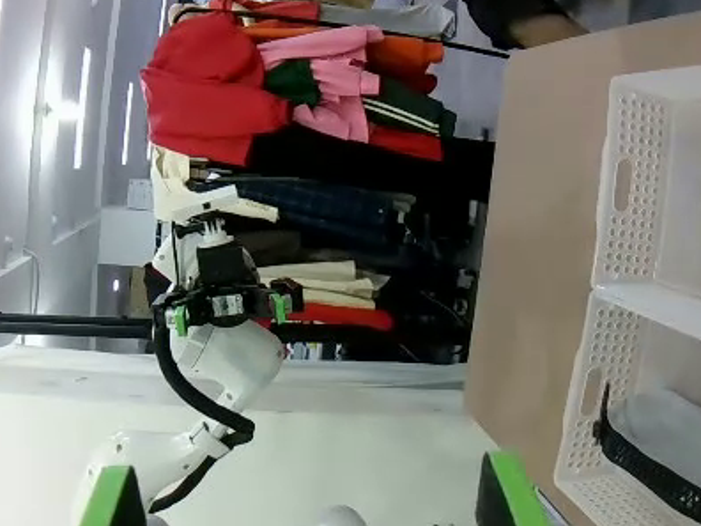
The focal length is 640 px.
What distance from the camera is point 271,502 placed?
1980mm

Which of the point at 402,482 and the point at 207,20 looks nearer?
the point at 207,20

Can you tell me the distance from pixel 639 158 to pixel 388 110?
4.280 feet

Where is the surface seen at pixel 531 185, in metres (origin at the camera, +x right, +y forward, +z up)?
(0.261, 0.897, 0.113)

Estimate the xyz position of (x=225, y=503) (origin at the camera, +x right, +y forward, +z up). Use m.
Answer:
(-0.396, 1.946, -0.776)

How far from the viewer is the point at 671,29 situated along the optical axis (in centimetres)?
58.9

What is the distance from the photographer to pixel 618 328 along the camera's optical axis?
623 millimetres

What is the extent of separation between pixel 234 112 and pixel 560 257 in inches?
46.97

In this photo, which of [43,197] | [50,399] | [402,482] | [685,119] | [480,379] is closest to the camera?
[685,119]

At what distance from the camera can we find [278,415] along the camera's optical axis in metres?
1.943

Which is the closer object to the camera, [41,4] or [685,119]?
[685,119]

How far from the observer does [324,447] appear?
78.34 inches

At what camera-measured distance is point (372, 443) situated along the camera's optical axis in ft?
6.642

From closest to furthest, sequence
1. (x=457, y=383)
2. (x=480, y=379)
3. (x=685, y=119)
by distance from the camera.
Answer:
(x=685, y=119), (x=480, y=379), (x=457, y=383)

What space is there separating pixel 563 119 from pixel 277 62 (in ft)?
3.778

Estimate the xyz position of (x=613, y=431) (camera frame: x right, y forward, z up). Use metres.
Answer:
(0.239, 0.533, -0.148)

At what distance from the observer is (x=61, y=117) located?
4176mm

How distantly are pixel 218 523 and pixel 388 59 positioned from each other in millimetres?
1565

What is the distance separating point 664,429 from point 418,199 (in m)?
1.546

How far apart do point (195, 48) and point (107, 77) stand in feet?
13.037

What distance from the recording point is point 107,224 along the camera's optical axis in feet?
18.516

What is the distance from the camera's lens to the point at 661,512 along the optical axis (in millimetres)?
557

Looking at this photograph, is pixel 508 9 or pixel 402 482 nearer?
pixel 508 9
